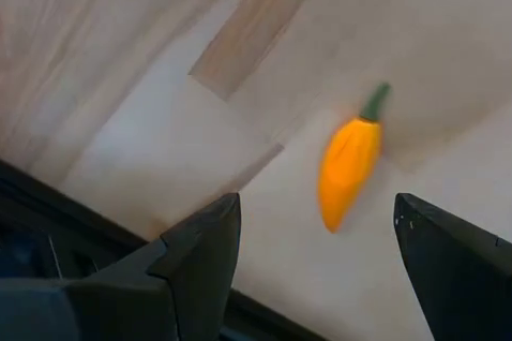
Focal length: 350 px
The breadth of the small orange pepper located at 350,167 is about 1.9 cm.
